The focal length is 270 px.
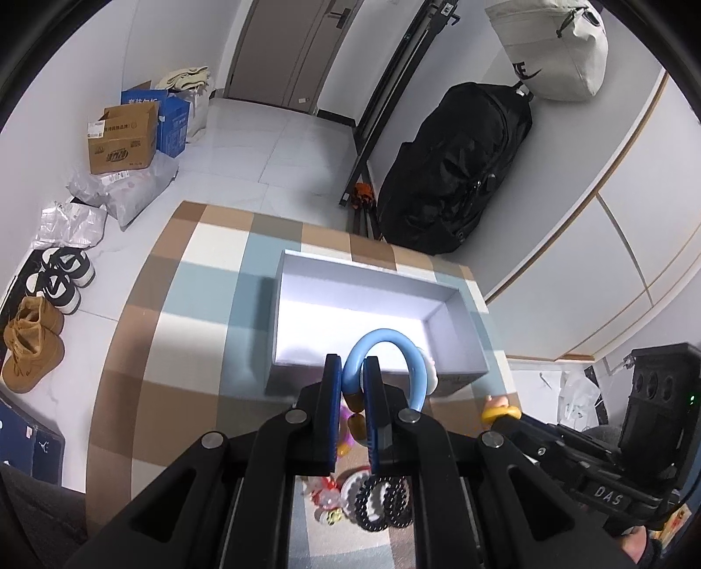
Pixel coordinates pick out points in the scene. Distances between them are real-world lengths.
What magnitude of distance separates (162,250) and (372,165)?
4.320 feet

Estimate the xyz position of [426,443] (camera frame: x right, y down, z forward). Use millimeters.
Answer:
(21, 39, 63)

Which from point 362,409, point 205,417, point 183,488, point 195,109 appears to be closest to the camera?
point 183,488

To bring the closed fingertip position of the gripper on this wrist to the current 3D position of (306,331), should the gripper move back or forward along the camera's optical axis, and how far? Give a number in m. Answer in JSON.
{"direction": "forward", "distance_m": 0.107}

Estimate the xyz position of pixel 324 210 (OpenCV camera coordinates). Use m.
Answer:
(-0.107, -0.376, 1.105)

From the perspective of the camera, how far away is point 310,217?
3.430 feet

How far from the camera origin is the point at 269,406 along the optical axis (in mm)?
186

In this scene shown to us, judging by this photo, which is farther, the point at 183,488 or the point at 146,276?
the point at 146,276

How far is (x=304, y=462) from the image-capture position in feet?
0.205

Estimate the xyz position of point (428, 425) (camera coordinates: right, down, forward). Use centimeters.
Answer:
(2.3, 3.8, 7.2)

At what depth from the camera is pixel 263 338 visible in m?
0.219

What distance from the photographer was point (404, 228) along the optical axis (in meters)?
0.566

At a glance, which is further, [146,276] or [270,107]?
[270,107]

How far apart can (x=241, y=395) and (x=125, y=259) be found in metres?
0.760

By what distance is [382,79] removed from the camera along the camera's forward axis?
1.517m

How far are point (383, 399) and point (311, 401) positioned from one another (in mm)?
25

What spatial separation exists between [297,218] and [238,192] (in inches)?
11.08

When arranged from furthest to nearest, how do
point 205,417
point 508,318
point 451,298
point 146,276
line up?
point 508,318 > point 451,298 > point 146,276 > point 205,417

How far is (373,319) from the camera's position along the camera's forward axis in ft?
0.899

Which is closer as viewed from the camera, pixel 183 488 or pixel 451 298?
pixel 183 488

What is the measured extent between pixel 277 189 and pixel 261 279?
3.194 feet

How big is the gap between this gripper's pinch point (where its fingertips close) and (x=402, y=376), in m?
0.066

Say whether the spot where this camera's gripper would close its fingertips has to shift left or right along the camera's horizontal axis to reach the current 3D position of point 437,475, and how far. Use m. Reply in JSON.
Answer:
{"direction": "right", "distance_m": 0.021}

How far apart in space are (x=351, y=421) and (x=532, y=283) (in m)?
0.540

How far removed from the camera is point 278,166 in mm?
1205

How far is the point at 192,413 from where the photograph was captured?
0.158m

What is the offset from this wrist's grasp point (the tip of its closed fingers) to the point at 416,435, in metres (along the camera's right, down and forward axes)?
(0.019, 0.004, -0.063)
